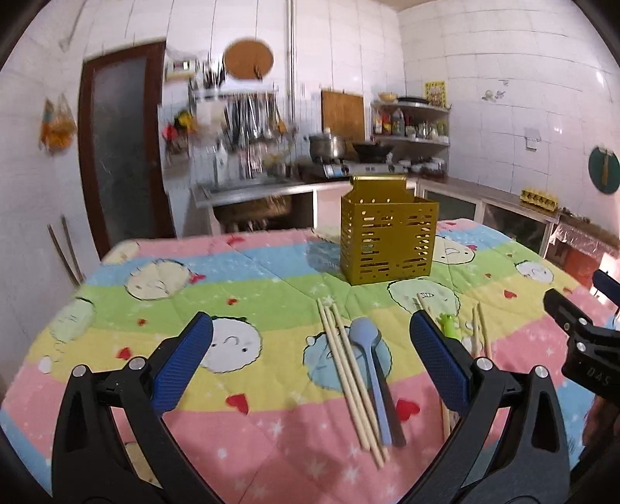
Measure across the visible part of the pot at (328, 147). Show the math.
Real size ≈ 23.6 cm
Edges: (309, 147), (346, 146)
Size in the image = √((346 - 309)² + (147 - 146)²) = 37 px
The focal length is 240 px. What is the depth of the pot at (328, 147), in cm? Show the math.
Distance from the camera = focal length × real size / size in the image = 240 × 23.6 / 37 = 153.1 cm
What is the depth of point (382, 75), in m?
1.828
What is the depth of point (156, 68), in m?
0.995
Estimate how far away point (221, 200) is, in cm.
102.9
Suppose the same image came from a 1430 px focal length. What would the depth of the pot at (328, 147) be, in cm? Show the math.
Distance from the camera = focal length × real size / size in the image = 1430 × 23.6 / 37 = 912.1 cm
